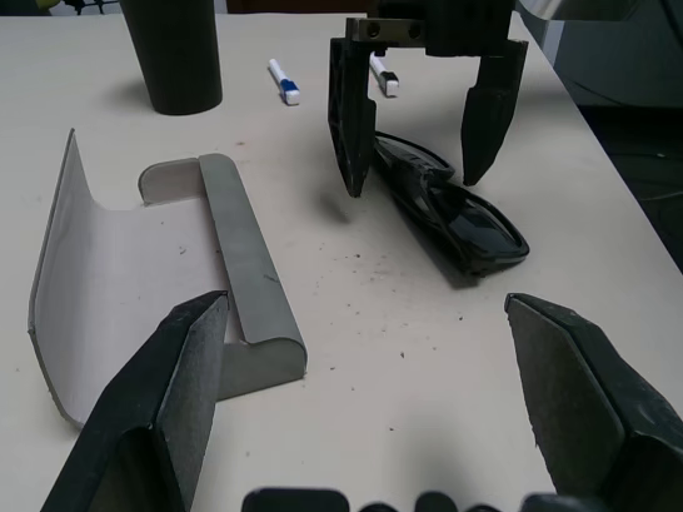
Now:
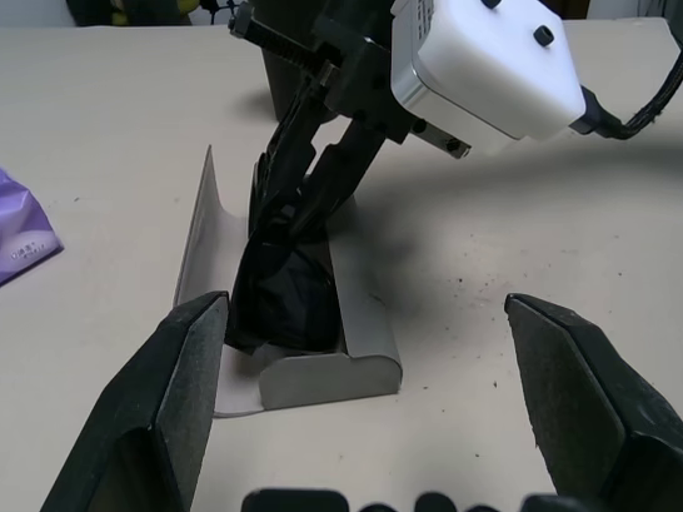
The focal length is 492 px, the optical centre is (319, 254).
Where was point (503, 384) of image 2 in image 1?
[411, 356]
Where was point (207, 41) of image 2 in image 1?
[69, 32]
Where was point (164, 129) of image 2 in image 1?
[22, 124]
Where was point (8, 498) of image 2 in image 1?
out of view
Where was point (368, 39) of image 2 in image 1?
moved
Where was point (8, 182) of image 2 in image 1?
out of view
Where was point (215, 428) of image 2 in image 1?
hidden
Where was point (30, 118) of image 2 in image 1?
out of view
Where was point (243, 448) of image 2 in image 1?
hidden
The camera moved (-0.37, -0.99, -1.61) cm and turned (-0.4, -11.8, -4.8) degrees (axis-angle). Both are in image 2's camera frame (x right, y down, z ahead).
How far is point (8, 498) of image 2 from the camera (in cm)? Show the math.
In image 1: out of view, so can't triangulate
Depth ≈ 17.6 cm
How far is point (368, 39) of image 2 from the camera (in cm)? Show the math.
In image 1: it moved, so can't triangulate
Depth ≈ 16.2 cm
